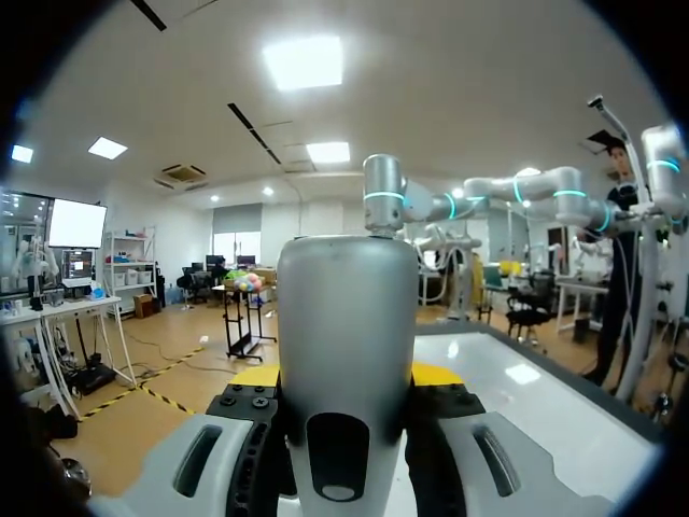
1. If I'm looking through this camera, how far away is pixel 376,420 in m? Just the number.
0.07
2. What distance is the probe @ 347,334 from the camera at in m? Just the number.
0.07
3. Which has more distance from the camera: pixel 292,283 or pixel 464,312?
pixel 464,312
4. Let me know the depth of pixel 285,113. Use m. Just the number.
2.06
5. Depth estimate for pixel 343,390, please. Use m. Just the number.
0.07
